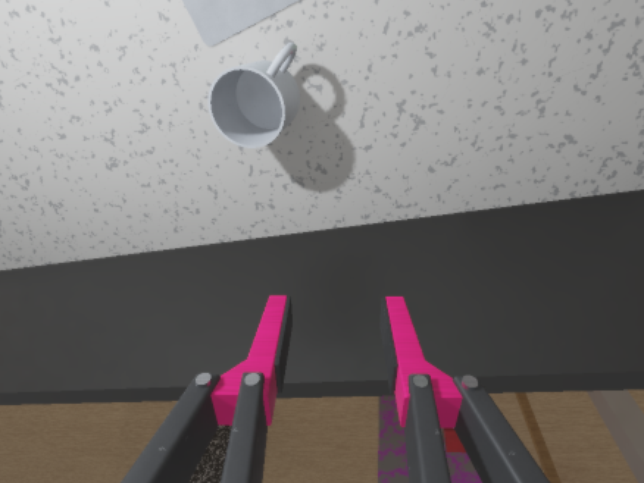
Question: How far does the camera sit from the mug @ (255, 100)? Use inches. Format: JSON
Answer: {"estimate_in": 18.0}

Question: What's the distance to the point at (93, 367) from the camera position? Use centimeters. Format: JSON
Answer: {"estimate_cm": 39.0}

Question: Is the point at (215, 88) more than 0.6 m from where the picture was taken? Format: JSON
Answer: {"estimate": false}

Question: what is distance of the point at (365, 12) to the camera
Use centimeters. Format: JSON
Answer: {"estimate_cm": 39.1}

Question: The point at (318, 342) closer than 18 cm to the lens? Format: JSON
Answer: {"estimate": false}

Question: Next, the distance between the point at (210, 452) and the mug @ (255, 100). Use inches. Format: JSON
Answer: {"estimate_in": 88.1}

